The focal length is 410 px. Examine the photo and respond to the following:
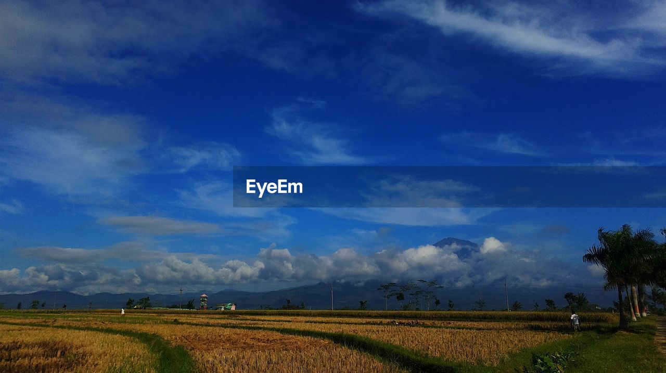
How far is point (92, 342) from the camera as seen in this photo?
2862 cm

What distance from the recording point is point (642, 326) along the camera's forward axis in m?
41.0

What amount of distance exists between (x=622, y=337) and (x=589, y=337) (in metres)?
2.33

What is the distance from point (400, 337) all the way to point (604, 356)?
41.2 ft

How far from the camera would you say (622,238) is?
39.0 m

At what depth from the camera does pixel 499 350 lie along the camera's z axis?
2170 centimetres

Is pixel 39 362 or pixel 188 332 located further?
pixel 188 332

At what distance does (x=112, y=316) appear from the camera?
76.0 metres

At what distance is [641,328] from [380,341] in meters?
30.3

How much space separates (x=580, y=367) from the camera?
61.6ft

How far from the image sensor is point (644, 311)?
233 ft

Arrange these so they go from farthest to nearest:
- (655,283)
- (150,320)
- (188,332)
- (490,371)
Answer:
1. (150,320)
2. (655,283)
3. (188,332)
4. (490,371)

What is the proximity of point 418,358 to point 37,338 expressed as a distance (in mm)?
27231

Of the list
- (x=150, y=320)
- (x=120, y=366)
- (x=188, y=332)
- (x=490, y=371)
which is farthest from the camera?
(x=150, y=320)

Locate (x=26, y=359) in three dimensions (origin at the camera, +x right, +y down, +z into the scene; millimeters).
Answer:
(-15881, 8959, 21188)

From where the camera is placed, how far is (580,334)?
33781 mm

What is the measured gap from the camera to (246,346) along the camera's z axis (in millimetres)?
27031

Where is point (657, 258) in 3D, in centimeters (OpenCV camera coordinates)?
(3500, 779, 4400)

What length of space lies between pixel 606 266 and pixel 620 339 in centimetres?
1194

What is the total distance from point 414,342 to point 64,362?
20.0 m

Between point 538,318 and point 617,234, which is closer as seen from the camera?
point 617,234

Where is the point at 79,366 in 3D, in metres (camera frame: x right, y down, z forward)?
(-12.31, 8.74, 19.83)

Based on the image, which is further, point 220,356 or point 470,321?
point 470,321
